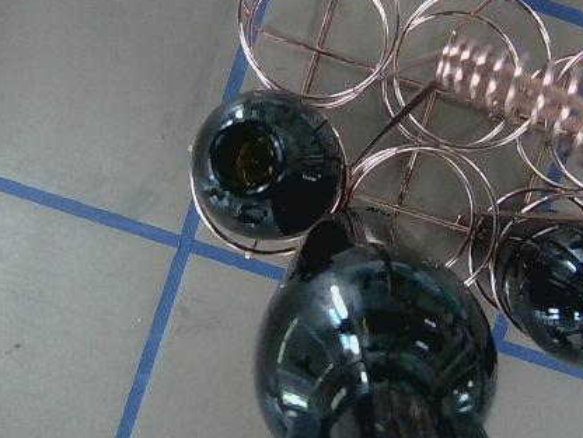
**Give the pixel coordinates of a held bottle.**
(374,355)

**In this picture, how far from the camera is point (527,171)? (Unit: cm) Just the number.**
44.9

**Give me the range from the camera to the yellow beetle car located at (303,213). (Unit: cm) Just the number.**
yellow beetle car not visible

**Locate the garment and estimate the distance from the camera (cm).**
not visible

